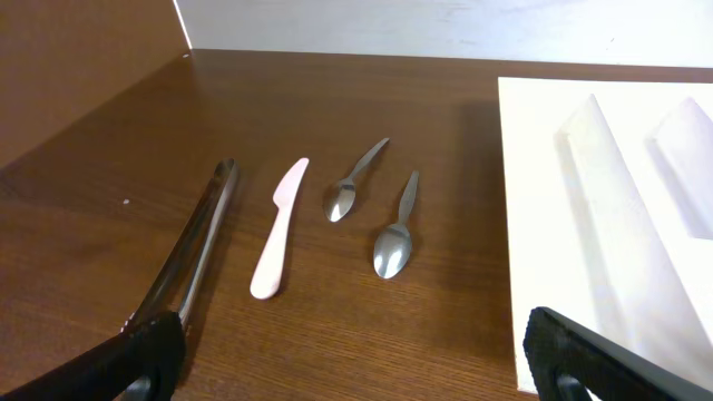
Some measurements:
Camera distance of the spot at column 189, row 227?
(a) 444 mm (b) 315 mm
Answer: b
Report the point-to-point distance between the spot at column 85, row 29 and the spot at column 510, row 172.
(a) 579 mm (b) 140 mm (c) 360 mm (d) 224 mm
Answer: a
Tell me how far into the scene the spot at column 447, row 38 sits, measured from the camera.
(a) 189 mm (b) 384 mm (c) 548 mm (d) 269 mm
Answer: c
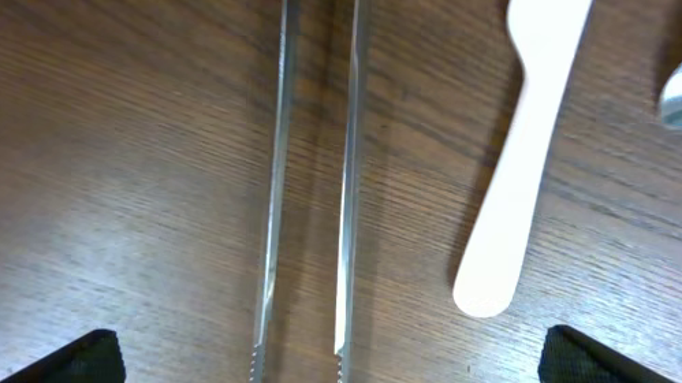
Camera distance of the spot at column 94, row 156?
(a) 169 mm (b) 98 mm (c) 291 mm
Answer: a
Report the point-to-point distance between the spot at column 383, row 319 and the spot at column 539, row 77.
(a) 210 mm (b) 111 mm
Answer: b
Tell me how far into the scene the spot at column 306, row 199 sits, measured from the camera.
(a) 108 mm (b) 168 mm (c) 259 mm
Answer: b
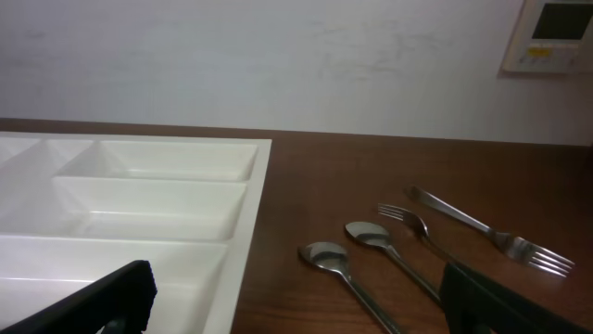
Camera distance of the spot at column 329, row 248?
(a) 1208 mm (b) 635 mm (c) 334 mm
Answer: c
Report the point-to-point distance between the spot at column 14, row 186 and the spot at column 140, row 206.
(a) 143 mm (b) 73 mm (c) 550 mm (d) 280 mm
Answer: a
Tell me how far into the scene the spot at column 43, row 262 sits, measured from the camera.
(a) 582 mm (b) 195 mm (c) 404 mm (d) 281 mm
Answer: d
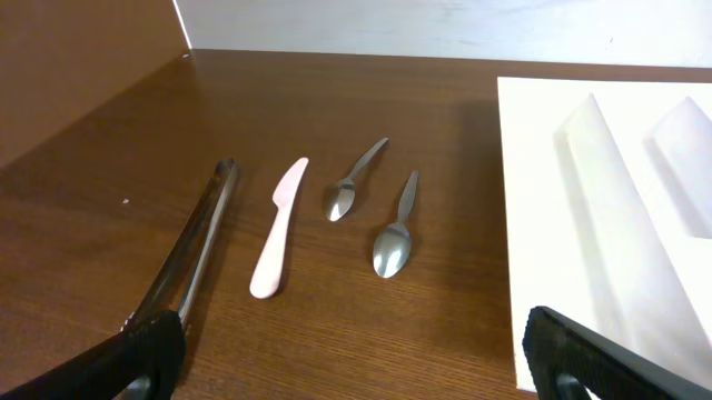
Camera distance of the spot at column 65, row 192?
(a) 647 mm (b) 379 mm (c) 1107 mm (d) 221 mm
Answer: b
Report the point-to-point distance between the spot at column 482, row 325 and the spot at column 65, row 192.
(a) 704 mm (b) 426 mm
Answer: b
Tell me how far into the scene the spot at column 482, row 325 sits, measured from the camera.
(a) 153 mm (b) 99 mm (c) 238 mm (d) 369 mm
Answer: c
